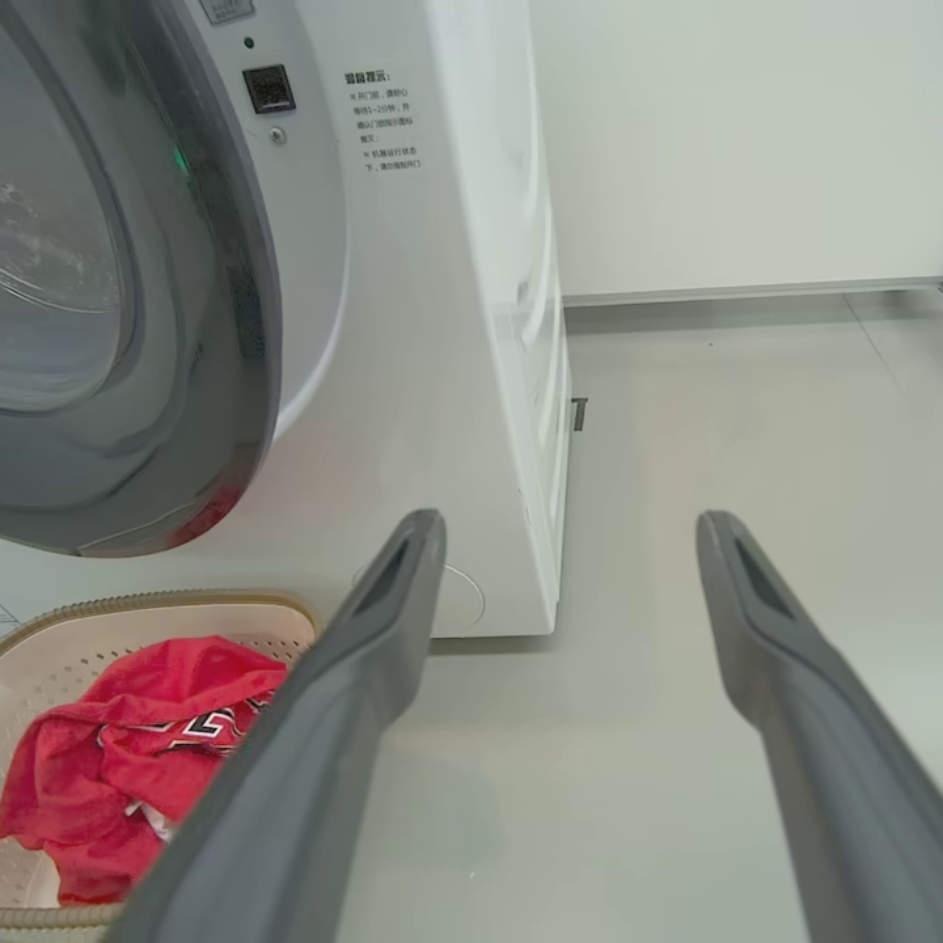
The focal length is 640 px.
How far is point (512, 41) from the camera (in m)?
0.495
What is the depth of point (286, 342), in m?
0.400
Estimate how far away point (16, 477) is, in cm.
40.8
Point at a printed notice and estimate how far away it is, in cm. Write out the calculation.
Location: (379, 96)
Opposite edges: (353, 125), (418, 115)
Apparent size = sqrt((418 - 353)^2 + (125 - 115)^2) = 66 px
True size ≈ 3.1 cm
Distance = focal length * true size / apparent size = 640 * 3.1 / 66 = 30.1 cm
